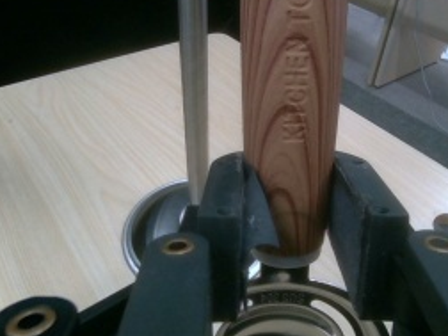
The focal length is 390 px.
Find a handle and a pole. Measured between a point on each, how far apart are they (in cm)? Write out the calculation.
Handle: at (294, 96), depth ~ 8.8 cm
Pole: at (192, 68), depth ~ 27.4 cm
Offset in the image plane ~ 7.2 cm
Depth offset = 27.4 - 8.8 = 18.6 cm
Distance = sqrt(offset in the image plane**2 + depth offset**2) = sqrt(7.2**2 + 18.6**2) = 19.9 cm
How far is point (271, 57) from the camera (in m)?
0.086
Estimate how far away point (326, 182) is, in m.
0.096
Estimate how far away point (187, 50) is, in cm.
26.6
